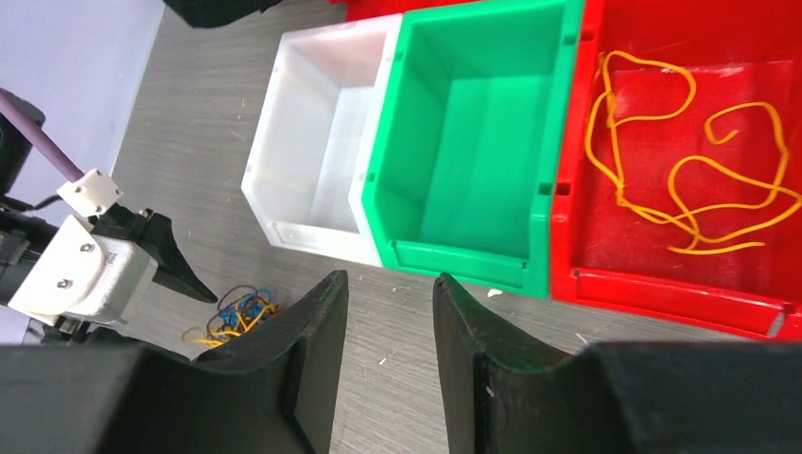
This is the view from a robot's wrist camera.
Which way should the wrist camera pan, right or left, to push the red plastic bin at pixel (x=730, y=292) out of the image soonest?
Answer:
left
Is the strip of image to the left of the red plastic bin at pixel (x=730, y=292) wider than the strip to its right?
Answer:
yes
